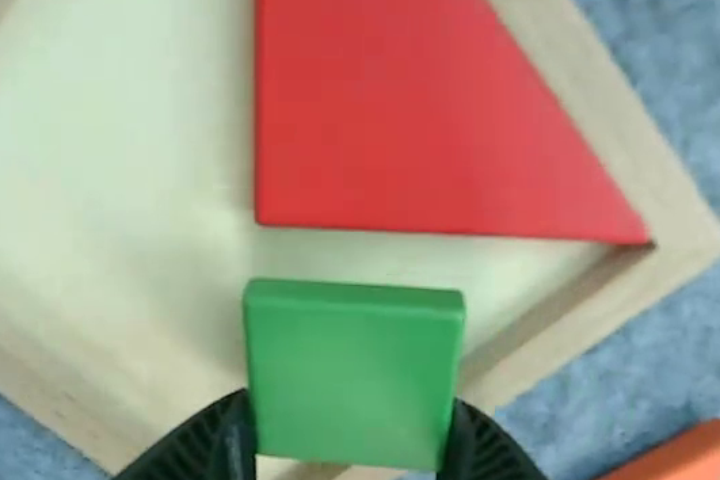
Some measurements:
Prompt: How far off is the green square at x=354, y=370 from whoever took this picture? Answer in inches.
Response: 4.1

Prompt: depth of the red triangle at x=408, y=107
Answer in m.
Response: 0.097

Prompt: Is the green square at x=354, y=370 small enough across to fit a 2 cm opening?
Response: No.

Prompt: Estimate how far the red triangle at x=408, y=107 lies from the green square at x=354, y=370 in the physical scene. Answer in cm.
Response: 4.4

